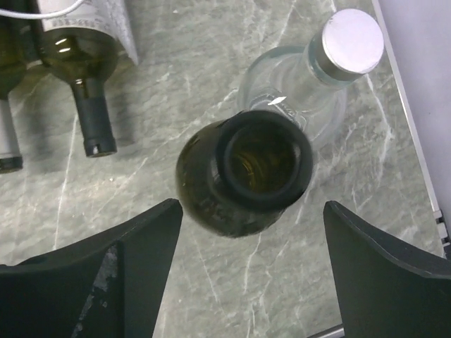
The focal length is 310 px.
1. Does the silver cap at <349, 40> lie closer to the camera than the dark green wine bottle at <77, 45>, or farther from it?
closer
2. In image coordinates, is the dark green wine bottle located right or left of the silver cap at <349, 40>?
left
3. From this view, does the silver cap at <349, 40> appear narrower than 0.08 m?
yes
